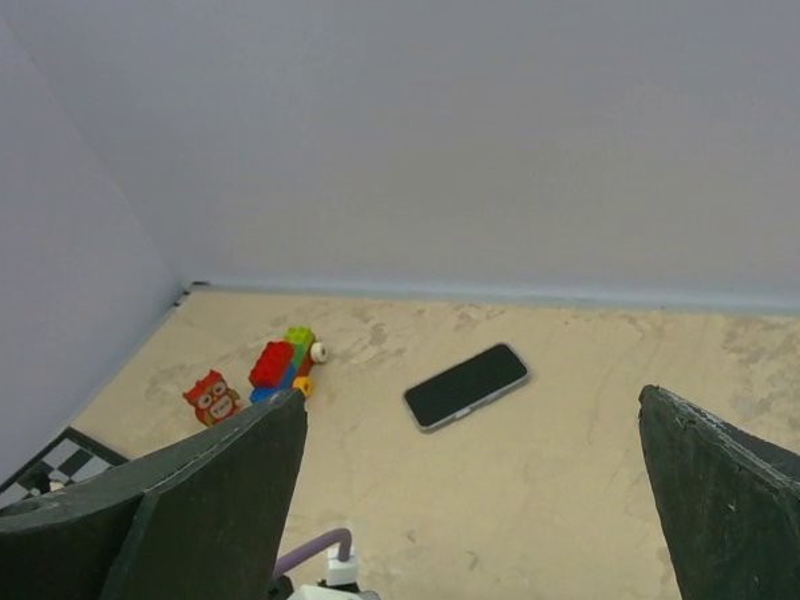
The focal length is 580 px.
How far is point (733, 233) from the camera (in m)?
0.680
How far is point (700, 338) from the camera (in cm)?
70.3
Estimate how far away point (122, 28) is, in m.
0.714
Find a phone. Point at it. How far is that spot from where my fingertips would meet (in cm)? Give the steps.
Where the fingertips would meet: pixel (466, 432), depth ≈ 14.8 cm
Phone: pixel (492, 374), depth ≈ 71.2 cm
Forward = object depth - fingertip depth = 71.2 - 14.8 = 56.4 cm
Right of the fingertips ≈ 2.5 cm
Down from the fingertips ≈ 2.9 cm
Total distance = sqrt(forward^2 + right^2 + down^2) = sqrt(56.4^2 + 2.5^2 + 2.9^2) = 56.5 cm
